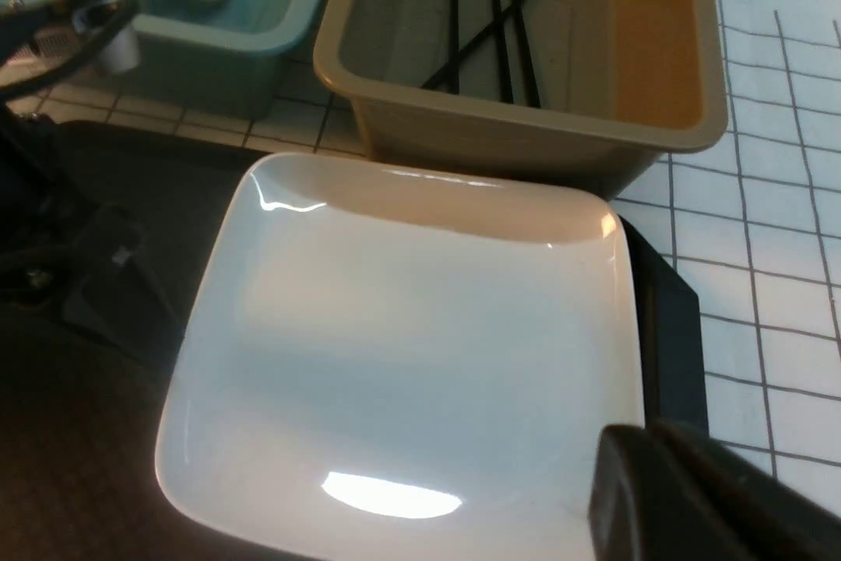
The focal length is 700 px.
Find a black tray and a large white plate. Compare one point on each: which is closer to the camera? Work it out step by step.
Black tray: pixel (31, 451), depth ~ 34.9 cm
Large white plate: pixel (405, 351), depth ~ 39.1 cm
Comparison: 34.9 < 39.1
Closer to the camera: black tray
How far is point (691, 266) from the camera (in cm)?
44.1
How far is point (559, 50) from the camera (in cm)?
53.9
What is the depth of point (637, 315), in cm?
40.4
